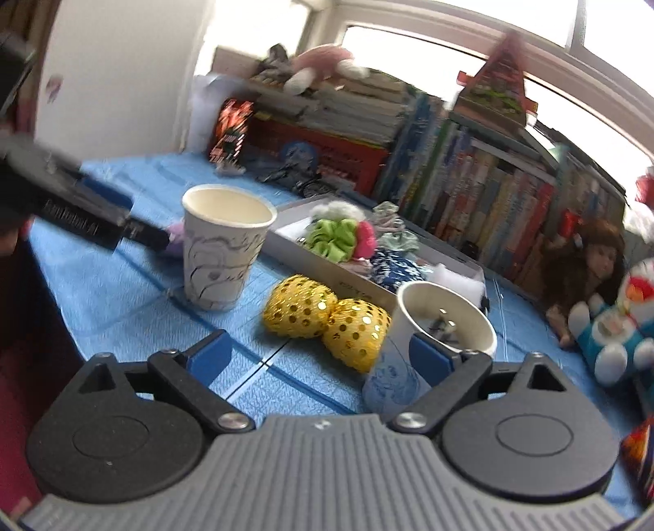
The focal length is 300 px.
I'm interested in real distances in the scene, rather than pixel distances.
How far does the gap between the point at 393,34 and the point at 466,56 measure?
232 millimetres

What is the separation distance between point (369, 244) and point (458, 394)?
305mm

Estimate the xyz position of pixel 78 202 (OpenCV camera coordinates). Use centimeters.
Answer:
(-12.9, -3.1, 12.0)

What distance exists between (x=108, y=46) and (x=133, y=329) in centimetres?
48.4

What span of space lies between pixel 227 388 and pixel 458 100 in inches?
25.92

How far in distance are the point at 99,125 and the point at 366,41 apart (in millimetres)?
775

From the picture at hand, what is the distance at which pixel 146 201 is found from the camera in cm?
38.5

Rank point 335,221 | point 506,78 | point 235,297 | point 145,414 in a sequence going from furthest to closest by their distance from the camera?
point 506,78 → point 335,221 → point 235,297 → point 145,414

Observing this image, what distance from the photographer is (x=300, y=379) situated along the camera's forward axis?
21.9 cm

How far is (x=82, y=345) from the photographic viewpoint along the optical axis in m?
0.17

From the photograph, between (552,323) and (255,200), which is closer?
(255,200)

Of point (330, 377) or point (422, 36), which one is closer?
point (330, 377)

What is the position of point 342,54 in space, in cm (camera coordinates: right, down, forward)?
(4.2, -47.0, 57.7)

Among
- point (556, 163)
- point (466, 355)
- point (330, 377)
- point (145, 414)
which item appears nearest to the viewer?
point (145, 414)

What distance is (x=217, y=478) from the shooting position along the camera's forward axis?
0.04 meters

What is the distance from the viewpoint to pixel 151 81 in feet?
1.44

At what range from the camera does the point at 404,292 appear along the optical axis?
202mm

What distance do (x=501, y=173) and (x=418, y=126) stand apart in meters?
0.20

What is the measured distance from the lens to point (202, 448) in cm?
4.8

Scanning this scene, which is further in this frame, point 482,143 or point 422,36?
point 422,36

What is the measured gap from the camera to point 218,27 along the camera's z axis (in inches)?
20.10

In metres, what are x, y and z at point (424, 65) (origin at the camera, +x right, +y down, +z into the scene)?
(0.281, -0.552, 0.695)

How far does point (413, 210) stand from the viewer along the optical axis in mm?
642
